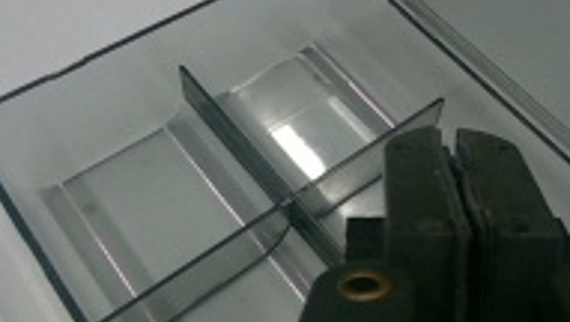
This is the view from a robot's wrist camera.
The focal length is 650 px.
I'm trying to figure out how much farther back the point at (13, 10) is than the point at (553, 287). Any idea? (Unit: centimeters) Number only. 19.5
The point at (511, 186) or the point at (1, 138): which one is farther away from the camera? point at (1, 138)
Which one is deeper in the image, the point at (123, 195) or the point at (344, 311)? point at (123, 195)
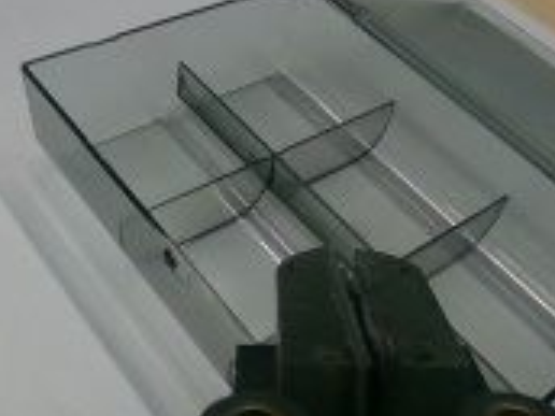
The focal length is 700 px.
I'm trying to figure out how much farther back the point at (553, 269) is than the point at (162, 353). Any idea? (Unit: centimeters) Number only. 4.1
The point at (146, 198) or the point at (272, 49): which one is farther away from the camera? point at (272, 49)
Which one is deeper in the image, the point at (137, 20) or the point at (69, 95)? point at (137, 20)
